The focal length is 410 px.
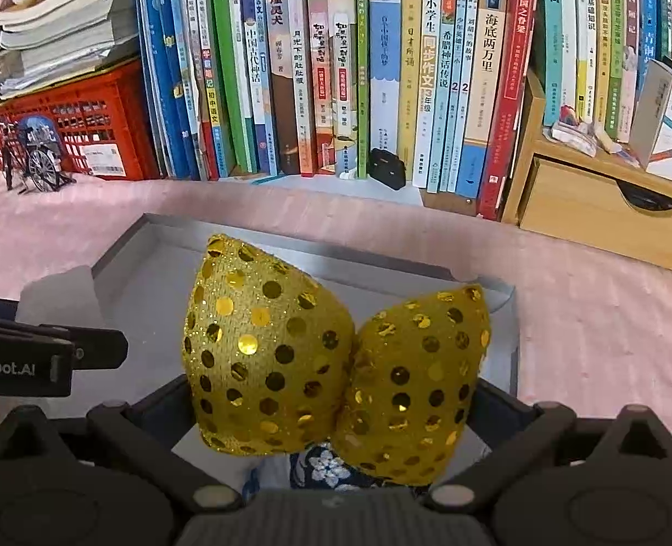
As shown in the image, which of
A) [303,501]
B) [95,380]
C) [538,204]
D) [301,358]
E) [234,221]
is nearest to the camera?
[303,501]

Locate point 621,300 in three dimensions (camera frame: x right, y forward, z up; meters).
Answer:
(0.244, 0.287, -0.022)

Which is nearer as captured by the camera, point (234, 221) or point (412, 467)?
point (412, 467)

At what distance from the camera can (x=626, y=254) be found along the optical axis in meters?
0.317

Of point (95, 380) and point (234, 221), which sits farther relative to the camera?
point (234, 221)

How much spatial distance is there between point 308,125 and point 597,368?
33.1 centimetres

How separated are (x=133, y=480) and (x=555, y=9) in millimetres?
383

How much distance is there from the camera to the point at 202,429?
0.377ft

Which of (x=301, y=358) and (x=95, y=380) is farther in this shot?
(x=95, y=380)

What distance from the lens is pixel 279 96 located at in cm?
36.8

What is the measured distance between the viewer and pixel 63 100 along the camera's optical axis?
1.167 feet

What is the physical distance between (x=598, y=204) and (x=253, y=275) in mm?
321

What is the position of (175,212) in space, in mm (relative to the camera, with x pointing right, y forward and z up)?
(-156, 374, 59)

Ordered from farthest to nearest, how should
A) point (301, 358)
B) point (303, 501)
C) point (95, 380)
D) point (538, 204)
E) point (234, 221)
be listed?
point (234, 221), point (538, 204), point (95, 380), point (301, 358), point (303, 501)

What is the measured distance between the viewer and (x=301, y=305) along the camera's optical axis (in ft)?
0.351

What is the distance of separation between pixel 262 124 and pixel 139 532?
0.400 metres

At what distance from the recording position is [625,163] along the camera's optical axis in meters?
0.285

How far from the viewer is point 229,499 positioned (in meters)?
0.055

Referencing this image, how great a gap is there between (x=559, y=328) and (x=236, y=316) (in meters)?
0.255

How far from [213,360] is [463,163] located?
0.339 meters

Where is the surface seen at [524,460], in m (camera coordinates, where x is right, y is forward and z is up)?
(0.035, 0.064, -0.035)

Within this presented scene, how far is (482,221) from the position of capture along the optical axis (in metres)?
0.357

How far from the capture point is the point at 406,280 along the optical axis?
0.919 feet
